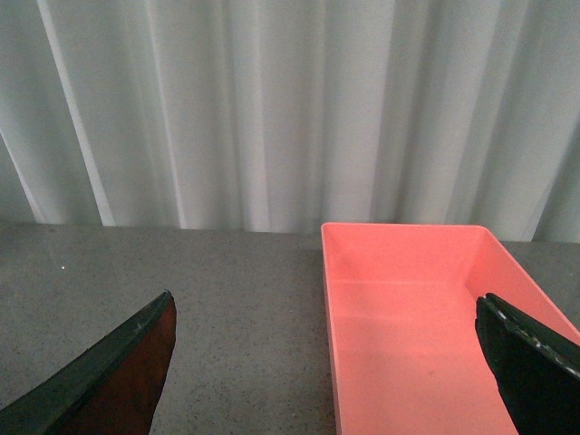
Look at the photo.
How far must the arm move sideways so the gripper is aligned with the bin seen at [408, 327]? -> Right: 5.8 inches.
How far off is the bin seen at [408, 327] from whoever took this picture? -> 18.7 inches.
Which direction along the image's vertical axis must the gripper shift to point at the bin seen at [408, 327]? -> Down.
